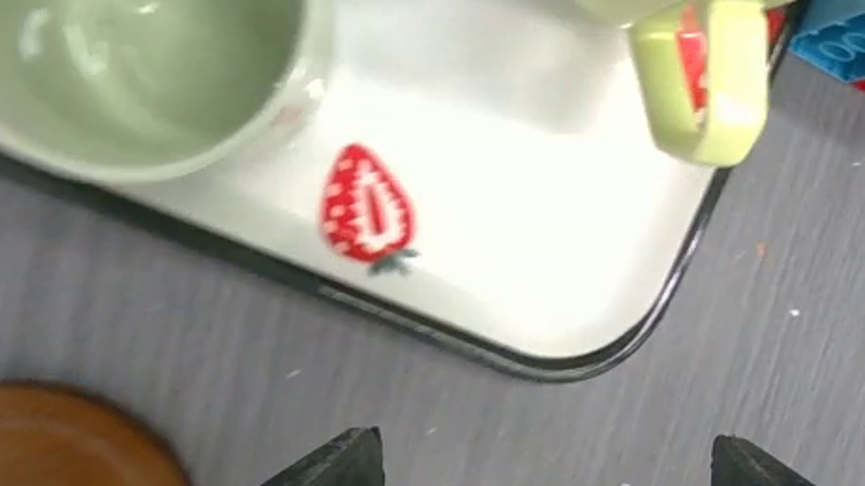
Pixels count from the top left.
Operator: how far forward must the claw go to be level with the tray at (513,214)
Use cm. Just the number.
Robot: 13.6
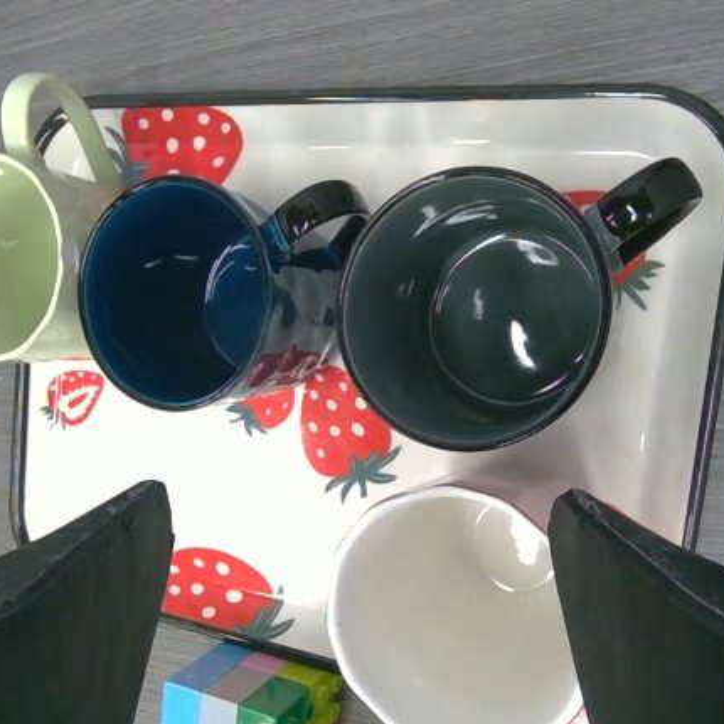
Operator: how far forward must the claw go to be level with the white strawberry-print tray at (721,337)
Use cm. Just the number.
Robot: 11.4
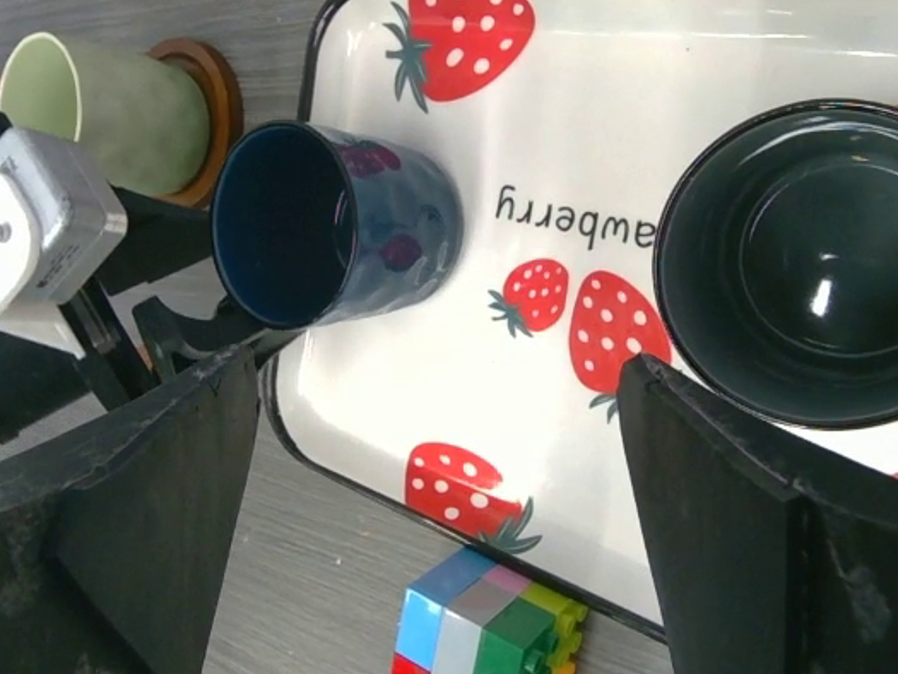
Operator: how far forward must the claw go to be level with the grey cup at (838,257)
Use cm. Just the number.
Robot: 9.2
